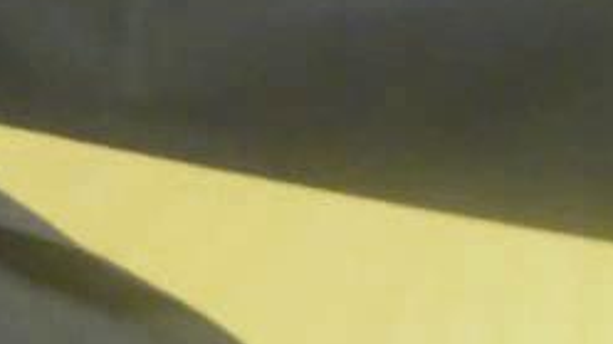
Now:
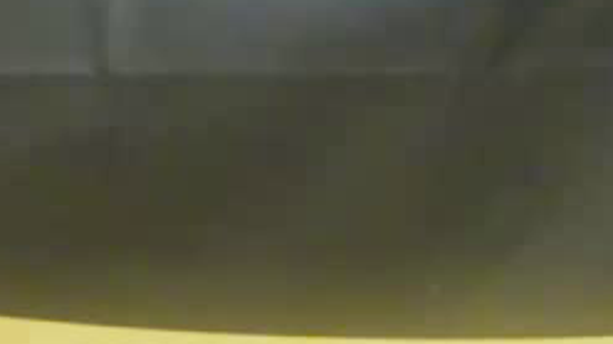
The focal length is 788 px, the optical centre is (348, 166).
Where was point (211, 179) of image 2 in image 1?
[527, 75]
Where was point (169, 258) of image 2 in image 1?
[464, 154]
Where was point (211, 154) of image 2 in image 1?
[532, 49]
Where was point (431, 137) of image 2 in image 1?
out of view
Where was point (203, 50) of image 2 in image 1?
out of view
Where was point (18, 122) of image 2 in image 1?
out of view
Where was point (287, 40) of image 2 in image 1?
out of view
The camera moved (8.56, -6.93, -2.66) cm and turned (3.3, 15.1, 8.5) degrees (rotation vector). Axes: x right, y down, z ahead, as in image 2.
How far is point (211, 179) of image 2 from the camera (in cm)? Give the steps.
Match in image 1: (527, 75)
Lens distortion: too large to triangulate
Depth by eye ≈ 68.3 cm
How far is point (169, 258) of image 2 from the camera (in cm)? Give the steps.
Match in image 1: (464, 154)
Lens distortion: too large to triangulate
Depth by eye ≈ 70.5 cm
